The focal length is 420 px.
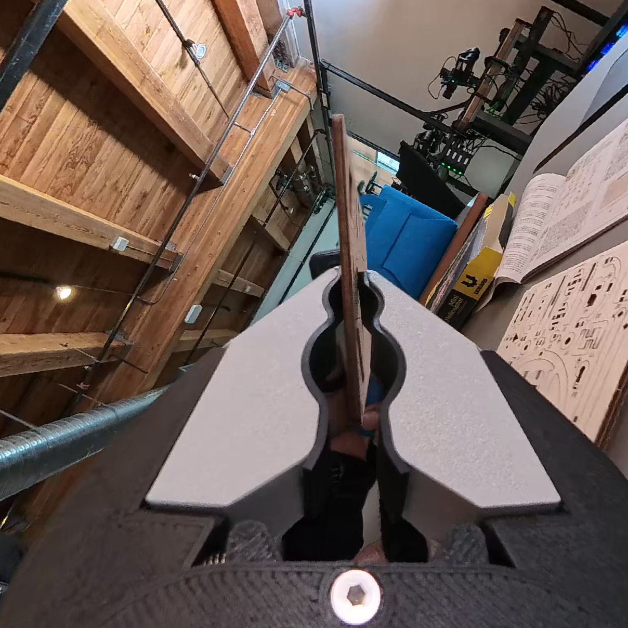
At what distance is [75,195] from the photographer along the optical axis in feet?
12.10

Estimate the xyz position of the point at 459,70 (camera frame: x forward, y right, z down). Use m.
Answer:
(2.653, 0.985, -1.607)

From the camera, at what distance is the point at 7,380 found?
408.0cm

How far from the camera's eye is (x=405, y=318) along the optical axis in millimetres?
105

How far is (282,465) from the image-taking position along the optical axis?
7.1 centimetres

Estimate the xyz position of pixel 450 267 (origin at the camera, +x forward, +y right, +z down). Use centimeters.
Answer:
(60.6, 21.0, -6.9)

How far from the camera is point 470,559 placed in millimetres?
56

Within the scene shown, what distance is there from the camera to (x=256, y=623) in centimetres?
5.0

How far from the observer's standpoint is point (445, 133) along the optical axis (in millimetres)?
2871

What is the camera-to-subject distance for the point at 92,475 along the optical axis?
7.3cm

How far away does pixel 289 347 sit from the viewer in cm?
9.7

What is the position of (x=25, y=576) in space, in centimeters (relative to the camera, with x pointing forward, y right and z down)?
(6.0, -3.7, 3.5)

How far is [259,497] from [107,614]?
0.02 m
